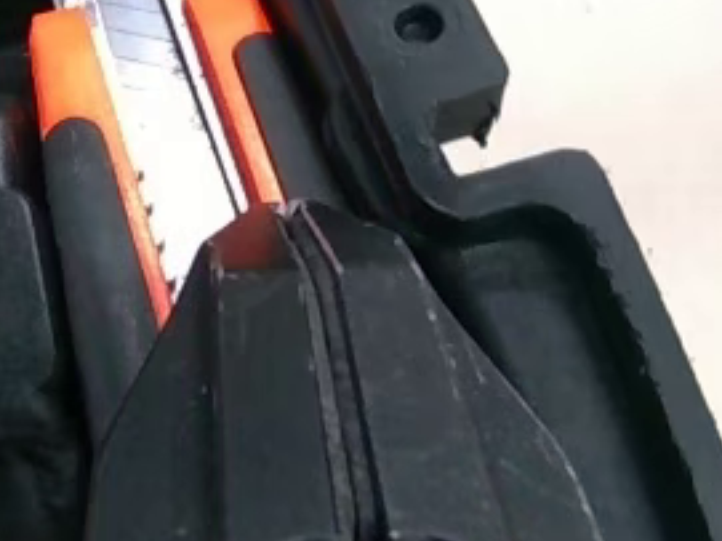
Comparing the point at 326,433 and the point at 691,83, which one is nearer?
the point at 326,433

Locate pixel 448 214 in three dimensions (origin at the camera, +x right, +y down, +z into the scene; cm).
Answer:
(0.8, -0.5, 10.1)

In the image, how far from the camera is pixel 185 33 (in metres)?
0.119

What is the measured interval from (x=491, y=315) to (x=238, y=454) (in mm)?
44

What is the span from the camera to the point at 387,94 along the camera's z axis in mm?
105

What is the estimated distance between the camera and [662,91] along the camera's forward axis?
13.4 cm

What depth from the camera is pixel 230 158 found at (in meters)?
0.112

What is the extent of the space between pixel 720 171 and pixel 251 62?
56 mm

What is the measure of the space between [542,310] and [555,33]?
50 millimetres

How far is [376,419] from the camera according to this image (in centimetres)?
6.6

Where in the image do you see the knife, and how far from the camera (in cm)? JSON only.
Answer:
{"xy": [147, 51], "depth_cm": 11.8}

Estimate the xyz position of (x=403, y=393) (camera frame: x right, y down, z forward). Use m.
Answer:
(0.002, 0.008, 0.068)

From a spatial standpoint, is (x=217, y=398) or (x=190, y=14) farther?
(x=190, y=14)

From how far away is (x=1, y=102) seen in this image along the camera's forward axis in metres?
0.114

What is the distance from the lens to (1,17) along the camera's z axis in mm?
130

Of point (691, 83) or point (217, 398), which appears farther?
point (691, 83)

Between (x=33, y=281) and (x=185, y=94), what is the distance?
28 mm

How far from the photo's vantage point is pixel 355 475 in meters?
0.063
